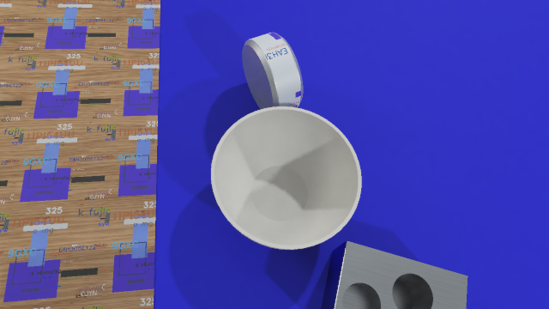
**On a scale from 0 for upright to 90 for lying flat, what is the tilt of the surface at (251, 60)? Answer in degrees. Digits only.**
0

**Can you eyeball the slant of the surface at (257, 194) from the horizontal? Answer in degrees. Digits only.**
0

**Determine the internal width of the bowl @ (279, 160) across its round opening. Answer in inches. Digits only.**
5.2

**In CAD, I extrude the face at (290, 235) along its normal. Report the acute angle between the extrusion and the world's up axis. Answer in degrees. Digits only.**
53

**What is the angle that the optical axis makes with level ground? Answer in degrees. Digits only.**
66

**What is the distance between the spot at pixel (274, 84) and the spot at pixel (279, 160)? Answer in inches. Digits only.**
3.3

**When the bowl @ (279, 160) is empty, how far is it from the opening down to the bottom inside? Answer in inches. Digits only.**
2.4

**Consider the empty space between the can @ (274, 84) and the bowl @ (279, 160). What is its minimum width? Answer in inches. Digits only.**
0.3

